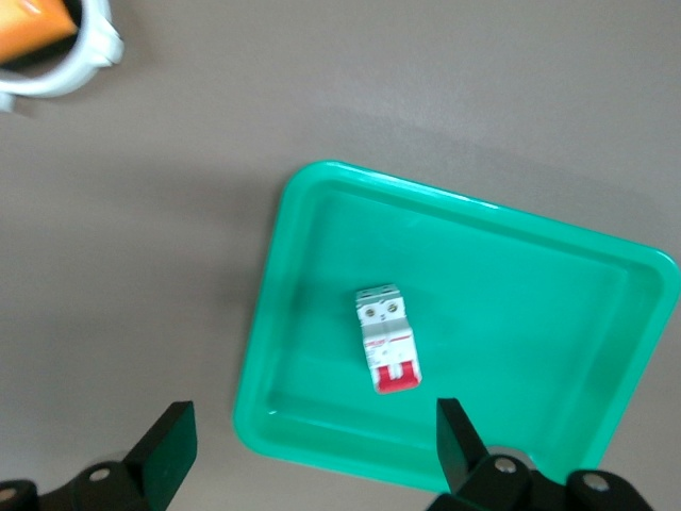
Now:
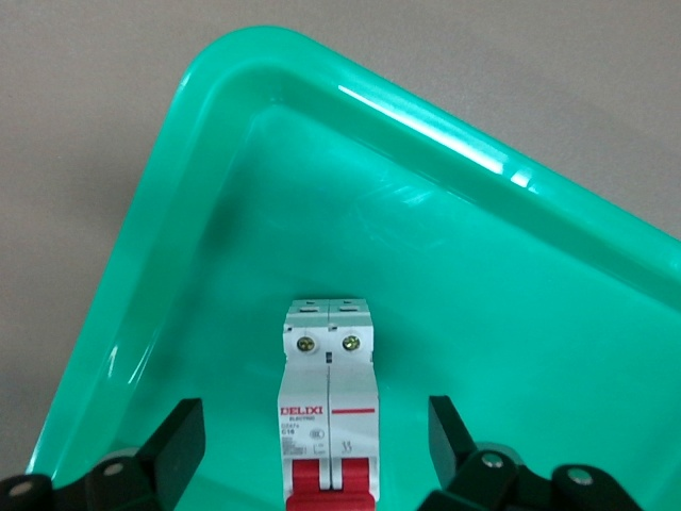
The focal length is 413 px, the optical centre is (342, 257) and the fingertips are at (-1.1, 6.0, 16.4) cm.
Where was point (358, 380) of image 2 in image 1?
[399, 325]
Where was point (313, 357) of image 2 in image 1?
[374, 318]
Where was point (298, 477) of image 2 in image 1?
[380, 375]
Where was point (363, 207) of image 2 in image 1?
[384, 233]
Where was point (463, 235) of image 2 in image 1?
[443, 237]
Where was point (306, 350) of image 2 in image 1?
[371, 316]
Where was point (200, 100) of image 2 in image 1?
[293, 205]
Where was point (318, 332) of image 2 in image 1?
[374, 306]
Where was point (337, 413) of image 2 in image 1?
[392, 341]
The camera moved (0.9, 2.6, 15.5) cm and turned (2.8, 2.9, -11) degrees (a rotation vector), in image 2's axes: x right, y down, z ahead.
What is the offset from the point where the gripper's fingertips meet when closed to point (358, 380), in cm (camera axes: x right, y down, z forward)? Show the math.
In image 1: (399, 325)
Lens distortion: small
Without the rotation = (399, 325) rotated by (-2.8, -2.9, 11) degrees = (362, 353)
Disparity in y = 353 - 380 = -27 px
Pixels from centre = 353 - 257 = 96 px
Depth = (focal length * move down - pixels from centre * move ahead) / disparity = (413 * 2.6 - 96 * 15.5) / (-27) = (1073.8 - 1488) / (-27) = -414.2 / (-27) = 15.3 cm
Right of the camera = (x - centre x) * depth / focal length = (358 - 342) * 15.3 / 413 = 0.6 cm
Down from the camera = (y - centre y) * depth / focal length = (380 - 257) * 15.3 / 413 = 4.6 cm
From the fingertips = (right, down, depth) - fingertips = (0.6, 4.6, 15.3) - (-1.1, 6.0, 16.4) = (1.7, -1.4, -1.1) cm
Between the fingers? maybe
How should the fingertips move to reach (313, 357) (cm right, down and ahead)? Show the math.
In image 1: (374, 318)
Lens distortion: small
Without the rotation = (374, 318) rotated by (-2.8, -2.9, 11) degrees = (339, 342)
Disparity in x = 339 - 313 = 26 px
Pixels from centre = 339 - 342 = -3 px
Depth = (focal length * move right - pixels from centre * move ahead) / disparity = (413 * 0.9 - (-3) * 15.5) / 26 = (371.7 - (-46.5)) / 26 = 418.2 / 26 = 16.1 cm
Right of the camera = (x - centre x) * depth / focal length = (313 - 342) * 16.1 / 413 = -1.1 cm
Down from the camera = (y - centre y) * depth / focal length = (357 - 257) * 16.1 / 413 = 3.9 cm
From the fingertips = (right, down, depth) - fingertips = (-1.1, 3.9, 16.1) - (-1.1, 6.0, 16.4) = (0.0, -2.1, -0.3) cm
Between the fingers? no
